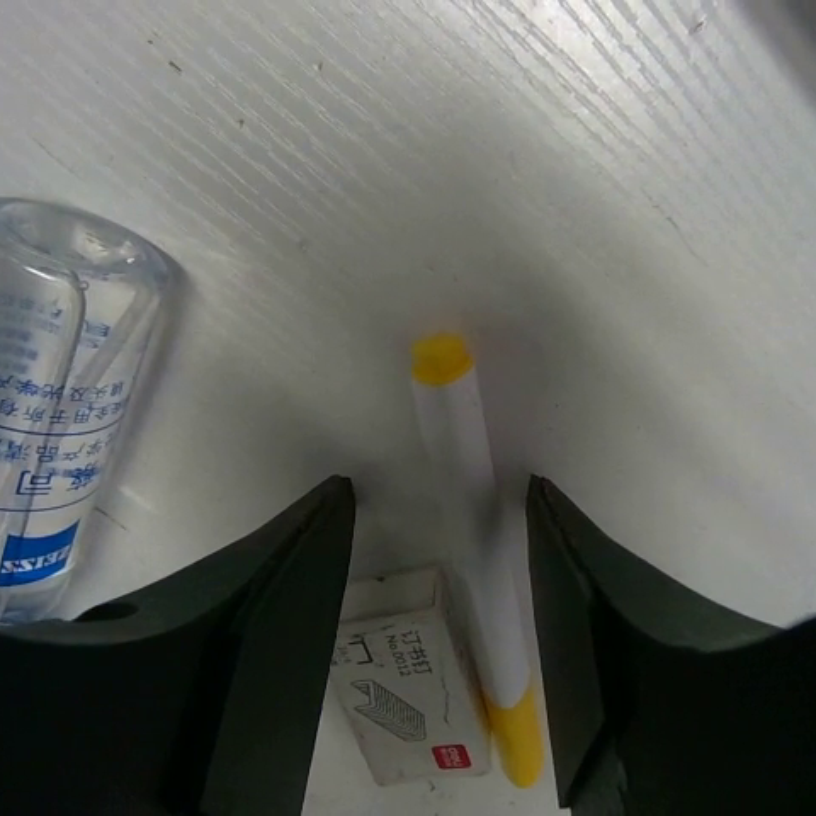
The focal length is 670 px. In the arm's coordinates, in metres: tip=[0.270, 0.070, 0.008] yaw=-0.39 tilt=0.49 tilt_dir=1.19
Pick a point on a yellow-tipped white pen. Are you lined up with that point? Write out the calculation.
Yellow-tipped white pen: pixel (444, 374)
Spot straight below the gripper: (438, 492)
Gap right in the picture ≈ 0.001 m
Gap up in the picture ≈ 0.031 m
Picture right, in the arm's axes = (cos(yaw), sin(yaw)) = (cos(-0.39), sin(-0.39)) = (0.925, -0.380)
Picture up, in the arm's axes = (-sin(yaw), cos(yaw)) = (0.380, 0.925)
Move = gap right × picture right + gap up × picture up = 0.001 × (0.925, -0.380) + 0.031 × (0.380, 0.925) = (0.013, 0.028) m
Goal = tip + move = (0.270, 0.070) + (0.013, 0.028) = (0.283, 0.098) m
Distance to move = √(0.013² + 0.028²) = 0.031 m
Lined up (within 0.02 m)? 0.031 ≥ 0.02, so no
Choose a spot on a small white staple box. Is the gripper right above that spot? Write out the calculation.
Small white staple box: pixel (403, 680)
Spot straight below the gripper: (438, 492)
Gap right in the picture ≈ -0.008 m
Gap up in the picture ≈ -0.042 m
Picture right, in the arm's axes = (cos(yaw), sin(yaw)) = (cos(-0.39), sin(-0.39)) = (0.925, -0.380)
Picture up, in the arm's axes = (-sin(yaw), cos(yaw)) = (0.380, 0.925)
Move = gap right × picture right + gap up × picture up = -0.008 × (0.925, -0.380) + (-0.042) × (0.380, 0.925) = (-0.023, -0.036) m
Goal = tip + move = (0.270, 0.070) + (-0.023, -0.036) = (0.247, 0.034) m
Distance to move = √((-0.023)² + (-0.036)²) = 0.043 m
Lined up (within 0.02 m)? 0.043 ≥ 0.02, so no
